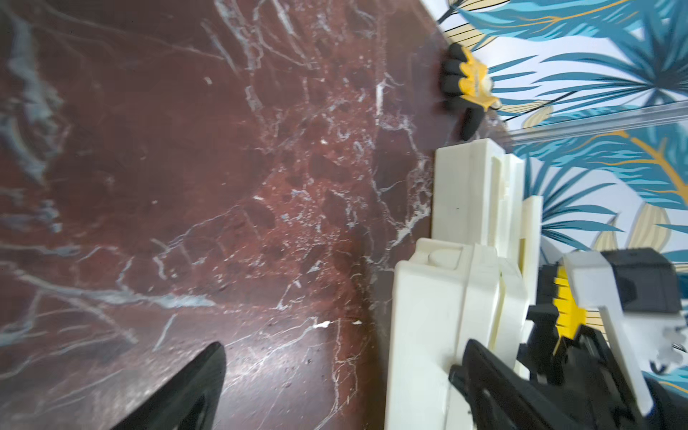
Operator: How far does the point at column 552, row 353 lie from the point of view of this shot?
Robot: 8.7 in.
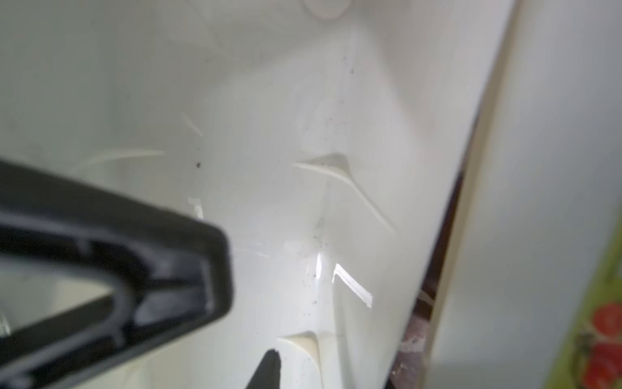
Operator: How far does the point at column 305, row 272 lie from the point of view of this shot?
Robot: 4.7 in.
